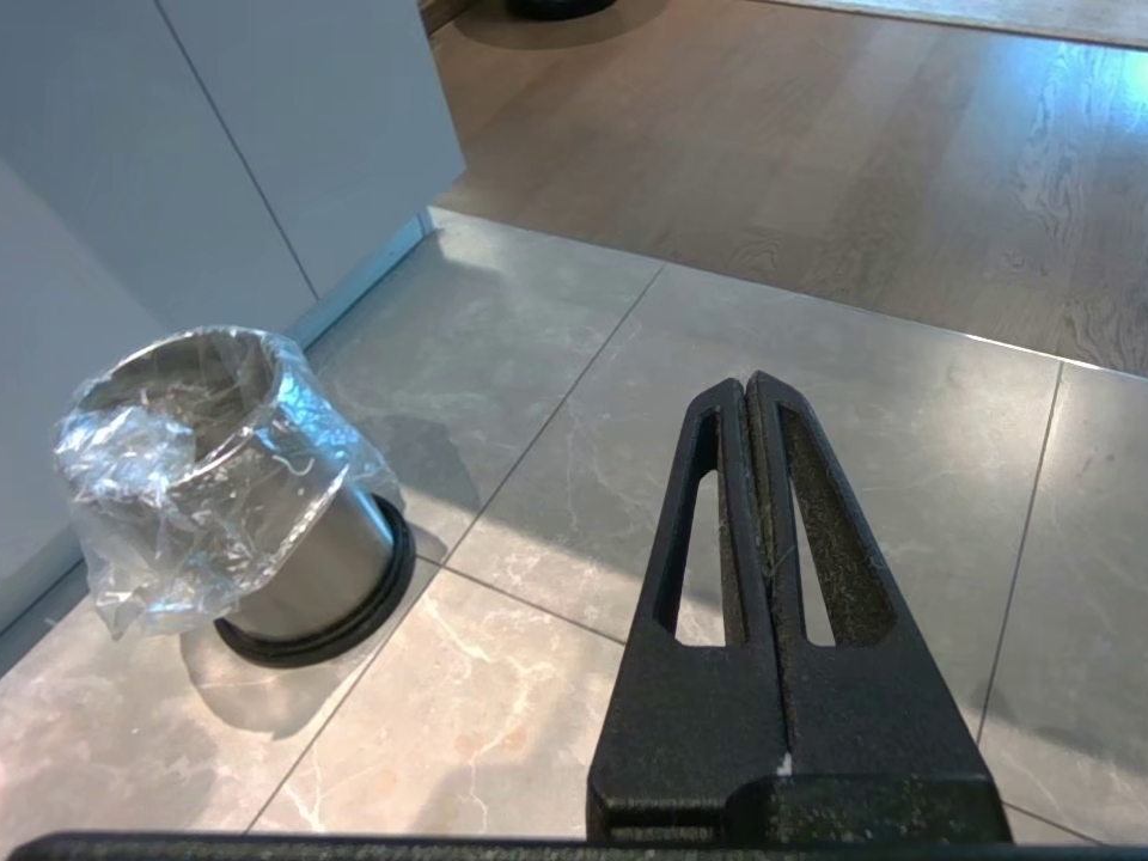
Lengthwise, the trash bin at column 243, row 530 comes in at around 0.350 meters.
